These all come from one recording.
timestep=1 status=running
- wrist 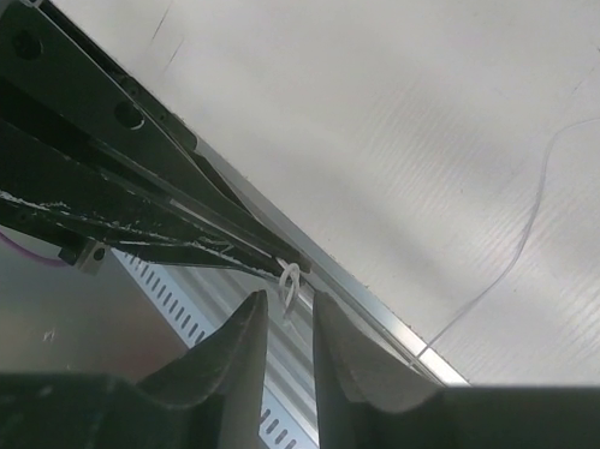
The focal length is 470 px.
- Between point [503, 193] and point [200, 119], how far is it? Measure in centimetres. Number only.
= 29.0
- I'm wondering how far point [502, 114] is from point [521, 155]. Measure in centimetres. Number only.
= 3.2
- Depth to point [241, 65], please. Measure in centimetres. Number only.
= 44.7
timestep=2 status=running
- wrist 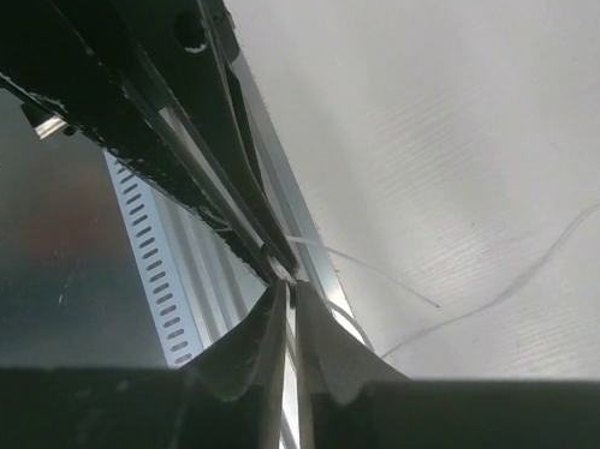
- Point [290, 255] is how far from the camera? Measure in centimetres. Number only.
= 15.3
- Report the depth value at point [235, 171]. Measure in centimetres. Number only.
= 13.2
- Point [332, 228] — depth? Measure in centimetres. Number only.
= 36.0
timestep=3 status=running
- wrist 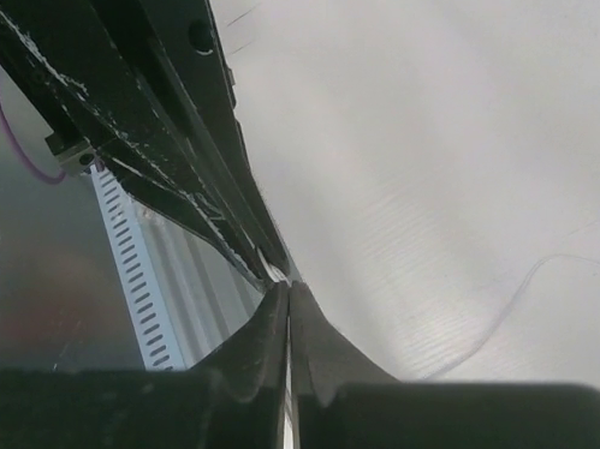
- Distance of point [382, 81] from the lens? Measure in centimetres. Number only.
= 44.7
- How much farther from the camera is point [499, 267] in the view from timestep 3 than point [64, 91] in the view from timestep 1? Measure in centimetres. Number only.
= 21.9
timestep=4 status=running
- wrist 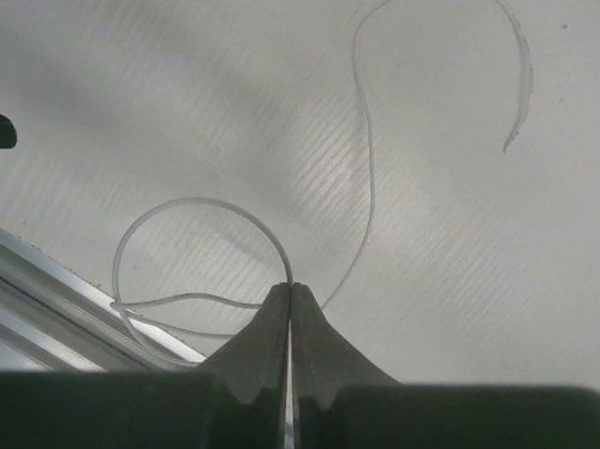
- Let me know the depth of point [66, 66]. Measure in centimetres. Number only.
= 23.0
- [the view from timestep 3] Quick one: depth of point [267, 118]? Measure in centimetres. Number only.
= 47.4
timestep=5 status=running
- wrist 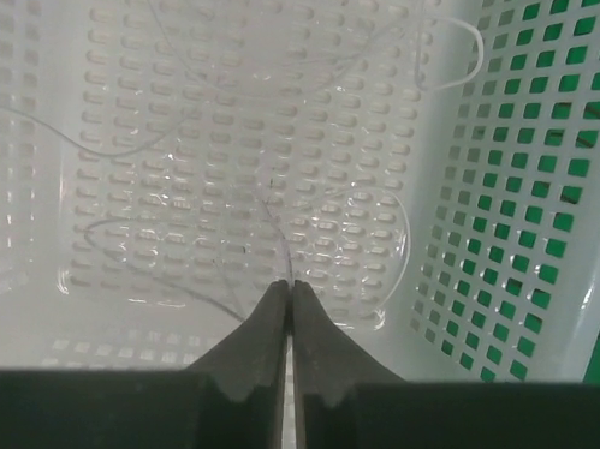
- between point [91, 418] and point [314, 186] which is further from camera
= point [314, 186]
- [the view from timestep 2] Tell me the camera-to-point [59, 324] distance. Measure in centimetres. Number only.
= 44.0
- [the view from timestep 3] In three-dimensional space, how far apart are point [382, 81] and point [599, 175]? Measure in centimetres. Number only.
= 19.9
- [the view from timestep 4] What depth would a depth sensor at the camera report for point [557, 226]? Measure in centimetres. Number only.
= 26.6
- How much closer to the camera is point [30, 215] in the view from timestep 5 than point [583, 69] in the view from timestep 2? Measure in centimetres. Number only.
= 9.1
